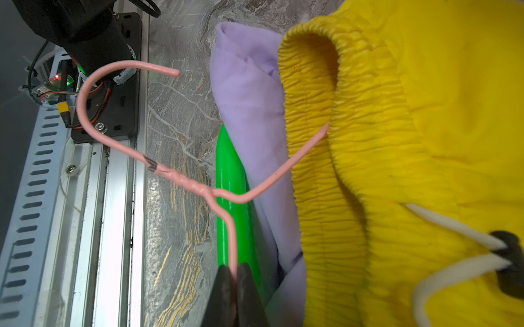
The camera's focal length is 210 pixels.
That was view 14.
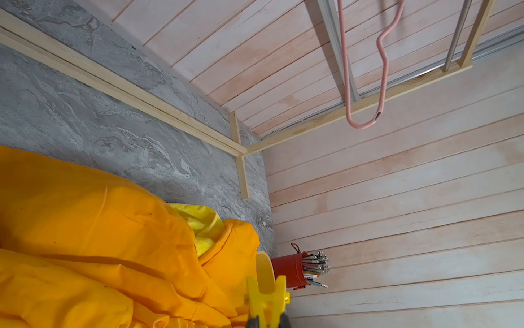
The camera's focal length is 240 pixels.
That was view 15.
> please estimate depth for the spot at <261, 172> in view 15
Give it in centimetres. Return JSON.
{"answer_cm": 86.8}
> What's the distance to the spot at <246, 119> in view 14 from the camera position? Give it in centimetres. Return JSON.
{"answer_cm": 12.5}
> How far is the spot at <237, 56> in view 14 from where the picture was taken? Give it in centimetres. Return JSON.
{"answer_cm": 12.4}
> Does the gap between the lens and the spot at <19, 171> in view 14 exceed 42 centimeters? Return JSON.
{"answer": false}
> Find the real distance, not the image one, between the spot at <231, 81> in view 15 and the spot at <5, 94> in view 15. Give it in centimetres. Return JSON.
{"answer_cm": 48.5}
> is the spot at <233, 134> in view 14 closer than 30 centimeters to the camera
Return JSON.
{"answer": true}
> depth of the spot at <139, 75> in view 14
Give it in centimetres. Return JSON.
{"answer_cm": 25.6}
